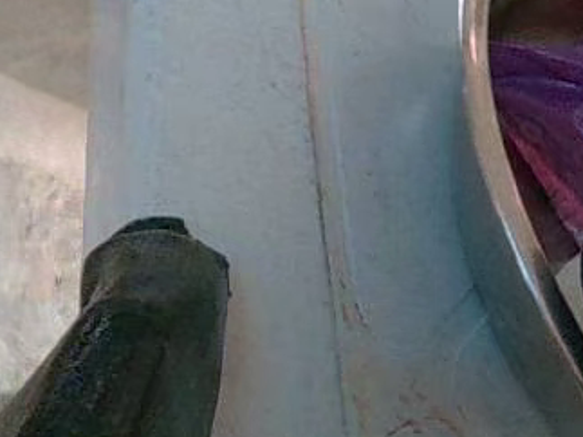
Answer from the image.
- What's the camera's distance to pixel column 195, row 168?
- It's about 11.8 cm away.
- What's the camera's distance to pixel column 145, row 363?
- It's about 7.0 cm away.
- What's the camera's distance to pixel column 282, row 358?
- It's about 10.7 cm away.
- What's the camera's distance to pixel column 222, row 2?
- It's about 13.5 cm away.
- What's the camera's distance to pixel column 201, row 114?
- It's about 12.1 cm away.
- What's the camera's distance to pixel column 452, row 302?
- It's about 11.8 cm away.
